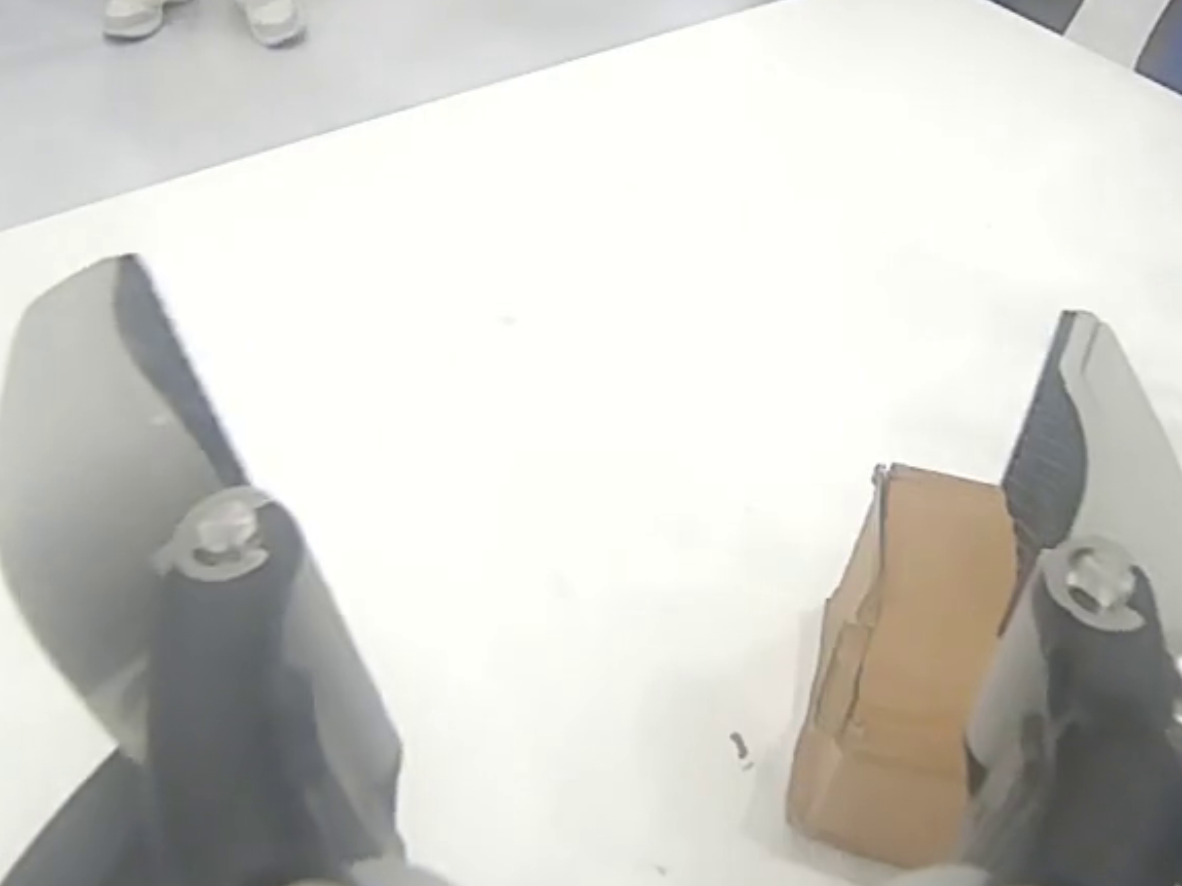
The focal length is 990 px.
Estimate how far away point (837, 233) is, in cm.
50.0
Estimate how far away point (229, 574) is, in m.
0.086
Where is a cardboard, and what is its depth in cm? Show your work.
Position in the image: (917, 609)
Opposite edges: (862, 855), (947, 476)
Apparent span = √((947 - 862)² + (855 - 476)²) = 388 px
Real span ≈ 10.6 cm
Distance = focal length × real span / apparent span = 990 × 10.6 / 388 = 27.0 cm
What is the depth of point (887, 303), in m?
0.464
